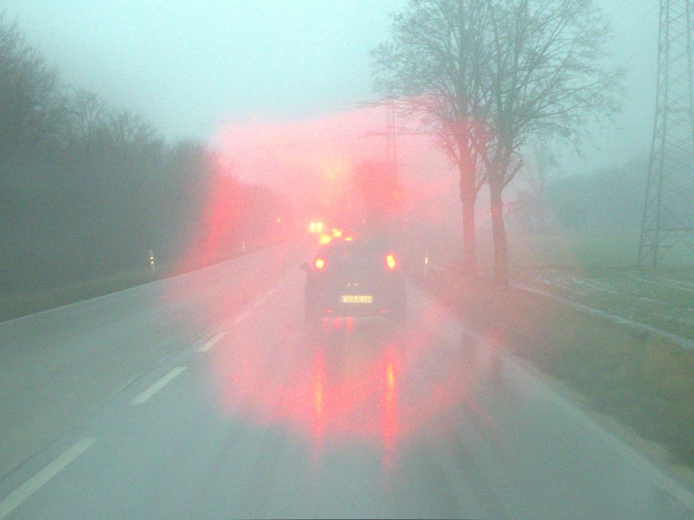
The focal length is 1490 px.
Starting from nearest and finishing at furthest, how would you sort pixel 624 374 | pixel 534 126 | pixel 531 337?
pixel 624 374 → pixel 531 337 → pixel 534 126

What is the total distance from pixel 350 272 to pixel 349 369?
150cm

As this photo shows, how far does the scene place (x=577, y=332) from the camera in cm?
2016

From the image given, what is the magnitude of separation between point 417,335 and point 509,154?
71.3ft

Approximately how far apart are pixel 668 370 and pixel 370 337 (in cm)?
847

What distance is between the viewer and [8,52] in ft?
148

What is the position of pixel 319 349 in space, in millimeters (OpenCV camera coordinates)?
(-419, 1381, 23020)

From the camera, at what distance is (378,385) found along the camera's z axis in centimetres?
2297

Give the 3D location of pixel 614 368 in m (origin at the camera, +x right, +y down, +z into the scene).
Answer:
(2.92, 1.18, 16.18)

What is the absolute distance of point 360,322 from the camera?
906 inches

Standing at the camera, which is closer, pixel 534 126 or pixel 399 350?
pixel 399 350

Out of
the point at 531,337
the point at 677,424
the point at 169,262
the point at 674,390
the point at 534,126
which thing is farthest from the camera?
the point at 169,262

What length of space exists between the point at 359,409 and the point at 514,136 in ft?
73.2

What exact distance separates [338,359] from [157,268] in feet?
95.7

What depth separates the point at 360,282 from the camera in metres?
22.9

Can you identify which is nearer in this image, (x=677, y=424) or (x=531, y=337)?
(x=677, y=424)

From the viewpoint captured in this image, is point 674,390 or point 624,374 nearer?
point 674,390

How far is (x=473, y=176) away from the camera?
192 ft

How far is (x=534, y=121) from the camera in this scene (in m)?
43.6

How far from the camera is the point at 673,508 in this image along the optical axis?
8.95 m

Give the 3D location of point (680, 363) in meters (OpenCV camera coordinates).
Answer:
(3.49, 1.08, 15.52)

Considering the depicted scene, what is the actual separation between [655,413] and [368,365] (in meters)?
10.6

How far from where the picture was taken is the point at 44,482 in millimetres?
9027
